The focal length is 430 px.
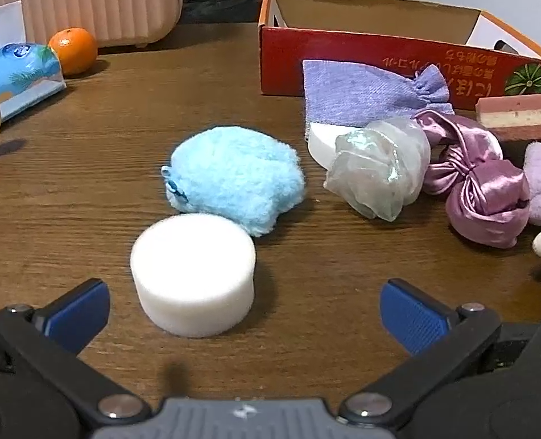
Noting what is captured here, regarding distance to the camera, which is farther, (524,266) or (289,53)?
(289,53)

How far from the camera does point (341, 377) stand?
7.31 inches

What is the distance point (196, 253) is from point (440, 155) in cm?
18.7

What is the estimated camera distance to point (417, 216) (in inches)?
10.82

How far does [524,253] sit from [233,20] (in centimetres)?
119.1

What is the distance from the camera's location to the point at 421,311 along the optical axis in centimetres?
11.8

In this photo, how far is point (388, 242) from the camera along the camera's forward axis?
256 millimetres

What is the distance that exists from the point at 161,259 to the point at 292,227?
9.5 centimetres

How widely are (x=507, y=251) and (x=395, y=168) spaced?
0.324 ft

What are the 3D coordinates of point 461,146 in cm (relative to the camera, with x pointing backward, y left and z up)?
(-26.0, -12.7, 4.6)

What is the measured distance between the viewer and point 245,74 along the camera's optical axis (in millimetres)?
449

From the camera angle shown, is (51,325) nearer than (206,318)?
Yes

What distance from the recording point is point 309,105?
13.62 inches

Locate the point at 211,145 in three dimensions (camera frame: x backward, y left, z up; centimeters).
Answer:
(-25.7, 3.6, 4.5)

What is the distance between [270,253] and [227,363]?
76 mm

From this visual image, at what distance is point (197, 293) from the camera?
0.598ft

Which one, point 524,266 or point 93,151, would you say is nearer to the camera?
point 524,266

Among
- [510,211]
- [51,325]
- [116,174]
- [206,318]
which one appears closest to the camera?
[51,325]

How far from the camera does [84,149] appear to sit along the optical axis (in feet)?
1.06

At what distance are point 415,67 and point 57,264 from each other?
35.0 centimetres

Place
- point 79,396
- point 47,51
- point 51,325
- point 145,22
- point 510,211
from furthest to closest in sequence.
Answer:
point 145,22
point 47,51
point 510,211
point 51,325
point 79,396

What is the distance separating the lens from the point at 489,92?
0.39 m

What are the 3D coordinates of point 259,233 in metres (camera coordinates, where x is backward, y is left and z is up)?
(-0.242, 0.006, -0.008)
